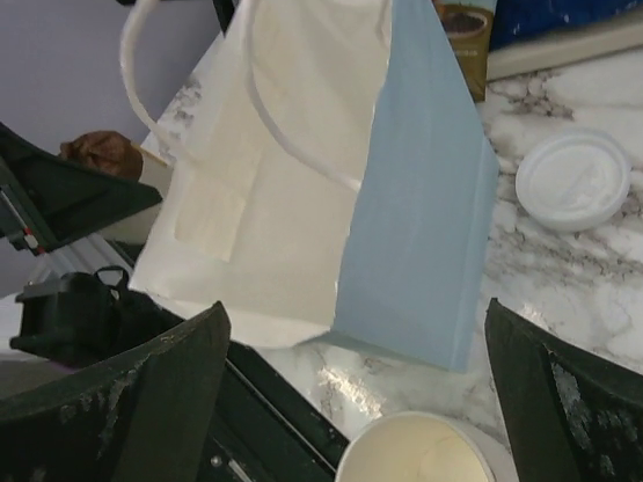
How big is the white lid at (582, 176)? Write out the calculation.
True span ≈ 9.1 cm
Edge pixels: (525, 208), (623, 154)
Span in pixels = √((623 - 525)² + (208 - 154)²) = 112 px
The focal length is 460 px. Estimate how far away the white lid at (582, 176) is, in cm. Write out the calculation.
Depth = focal length · true span / span in pixels = 460 · 9.1 / 112 = 37.4 cm
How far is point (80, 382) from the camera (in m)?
0.086
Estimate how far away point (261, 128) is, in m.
0.269
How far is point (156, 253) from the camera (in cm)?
22.3
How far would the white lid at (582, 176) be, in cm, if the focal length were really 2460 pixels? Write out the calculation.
Depth = focal length · true span / span in pixels = 2460 · 9.1 / 112 = 199.9 cm
